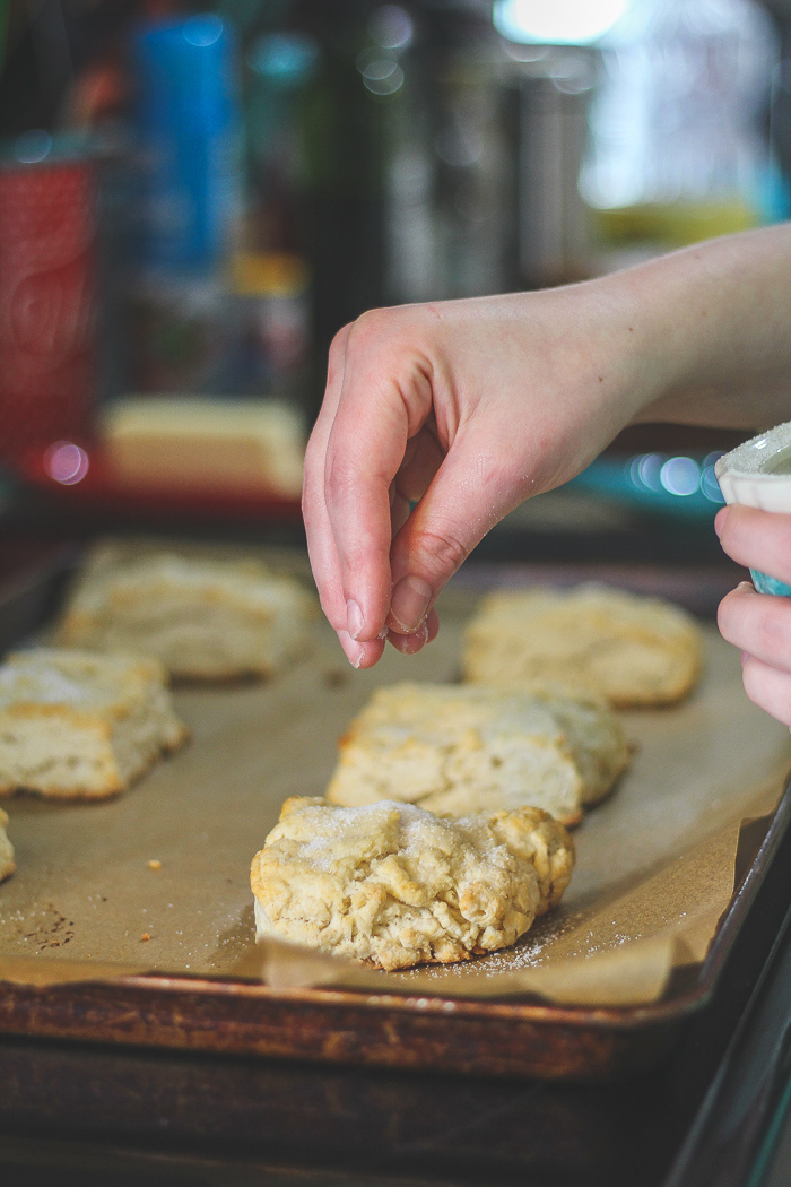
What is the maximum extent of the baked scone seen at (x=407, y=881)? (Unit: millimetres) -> Probably 86 mm.
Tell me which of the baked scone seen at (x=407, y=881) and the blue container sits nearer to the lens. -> The baked scone is the nearer one.
